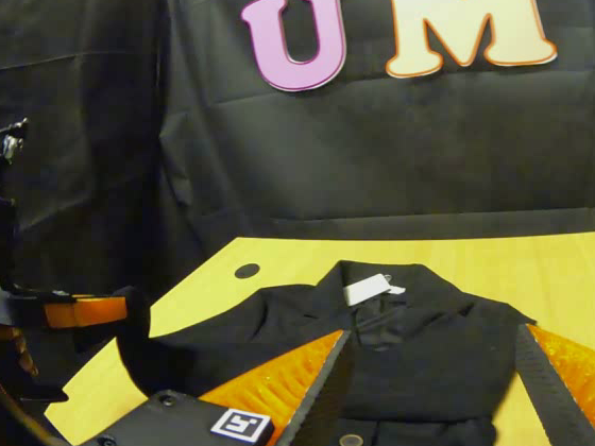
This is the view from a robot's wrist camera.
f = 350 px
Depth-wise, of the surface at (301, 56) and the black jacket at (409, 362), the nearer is the black jacket at (409, 362).
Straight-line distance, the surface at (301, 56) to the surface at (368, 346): 730 mm.
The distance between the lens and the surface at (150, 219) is 1053 mm.
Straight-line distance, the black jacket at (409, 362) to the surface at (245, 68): 851 mm.
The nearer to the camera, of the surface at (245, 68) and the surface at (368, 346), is the surface at (368, 346).
